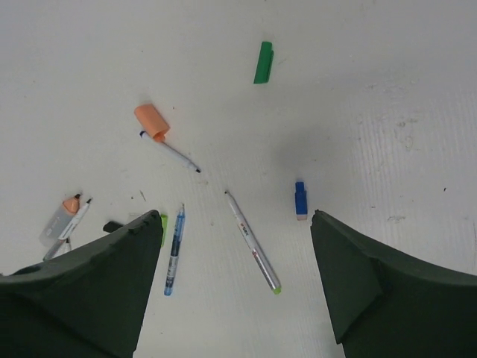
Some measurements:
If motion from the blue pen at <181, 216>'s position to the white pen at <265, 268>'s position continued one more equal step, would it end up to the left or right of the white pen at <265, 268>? right
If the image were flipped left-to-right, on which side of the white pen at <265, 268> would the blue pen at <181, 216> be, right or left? right
